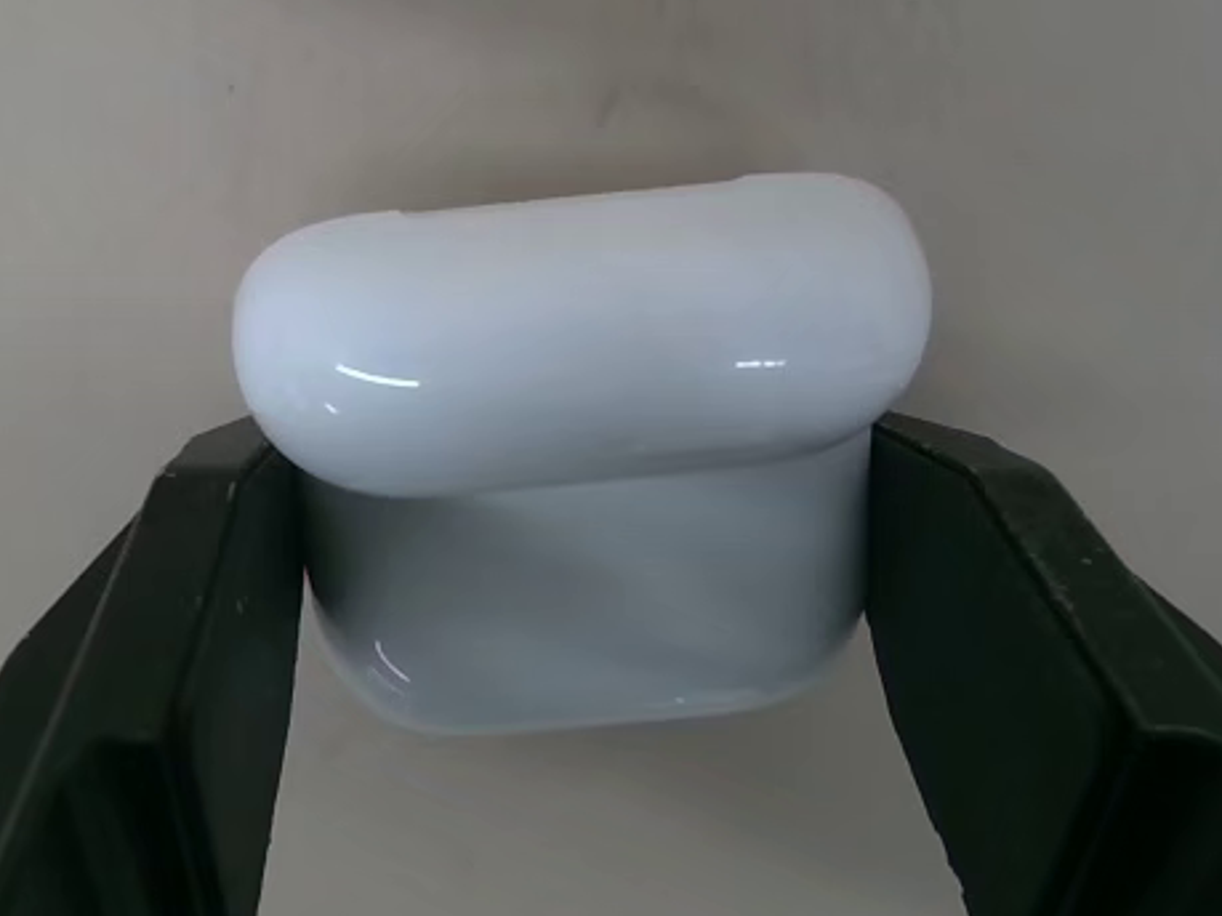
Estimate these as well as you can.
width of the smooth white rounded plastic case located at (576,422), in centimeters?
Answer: roughly 4.5 centimeters
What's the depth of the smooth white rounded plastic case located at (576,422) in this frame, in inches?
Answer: roughly 3.0 inches
